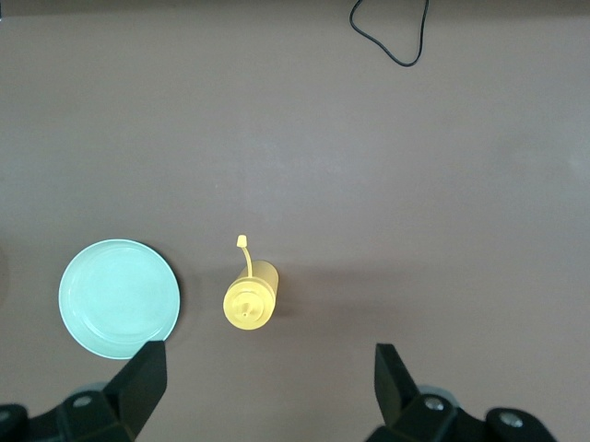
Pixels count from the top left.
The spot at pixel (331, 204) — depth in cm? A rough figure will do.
59 cm
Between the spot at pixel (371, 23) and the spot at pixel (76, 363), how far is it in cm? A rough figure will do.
76 cm
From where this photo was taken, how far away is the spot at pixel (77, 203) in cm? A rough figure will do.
60 cm
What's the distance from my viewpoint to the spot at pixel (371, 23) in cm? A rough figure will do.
58 cm
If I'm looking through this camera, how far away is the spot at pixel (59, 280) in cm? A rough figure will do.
60 cm
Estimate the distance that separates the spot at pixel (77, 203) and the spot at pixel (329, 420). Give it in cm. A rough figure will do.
56 cm
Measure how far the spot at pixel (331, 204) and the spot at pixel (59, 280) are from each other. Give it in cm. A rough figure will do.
48 cm
